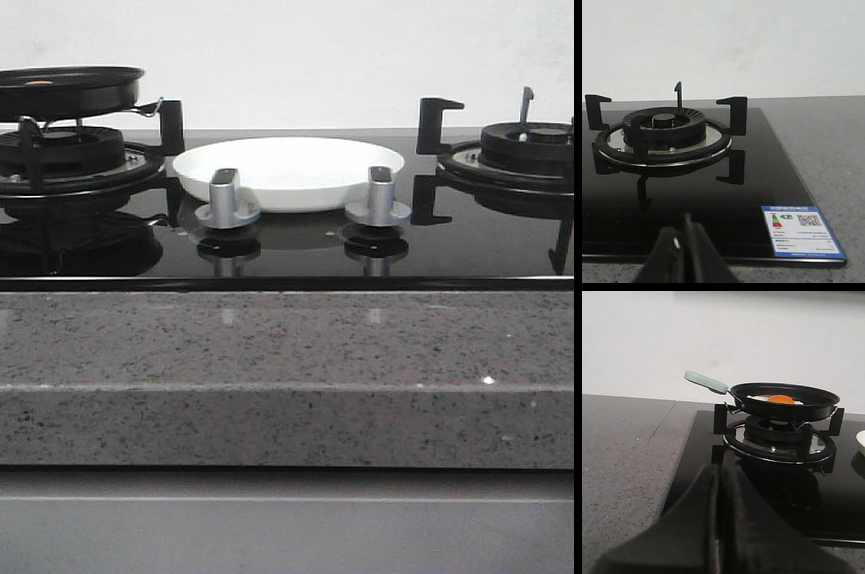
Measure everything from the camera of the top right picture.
remaining stroke from the gripper tips to the blue energy label at pixel [801, 232]: 4.8 inches.
left or right from the jaws to the blue energy label at pixel [801, 232]: Right.
